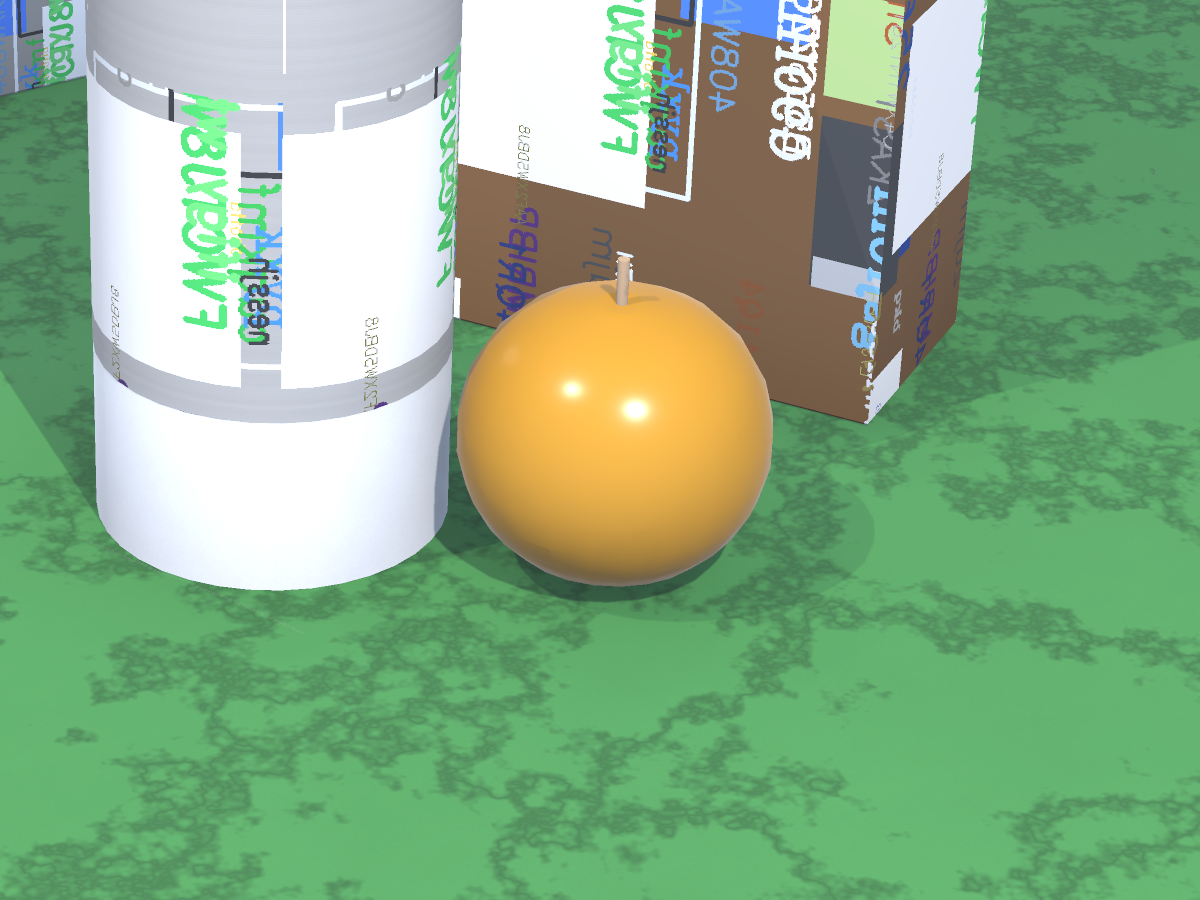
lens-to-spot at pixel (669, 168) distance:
35.1 in.
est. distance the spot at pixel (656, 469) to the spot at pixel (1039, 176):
10.0 in.
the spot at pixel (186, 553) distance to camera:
32.6 in.
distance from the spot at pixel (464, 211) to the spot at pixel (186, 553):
5.2 in.
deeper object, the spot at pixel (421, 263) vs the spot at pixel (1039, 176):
The spot at pixel (1039, 176).
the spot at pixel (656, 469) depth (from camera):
31.5 in.
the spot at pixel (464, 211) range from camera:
36.3 in.
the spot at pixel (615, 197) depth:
35.5 in.
